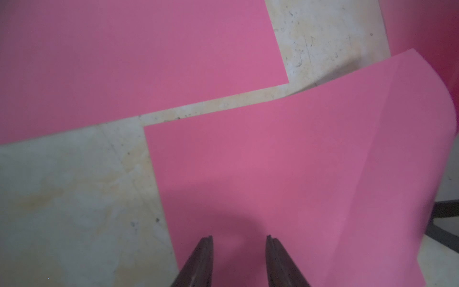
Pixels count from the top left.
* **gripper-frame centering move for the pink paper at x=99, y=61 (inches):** 2.9 left, then 3.5 up
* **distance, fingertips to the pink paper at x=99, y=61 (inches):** 4.7
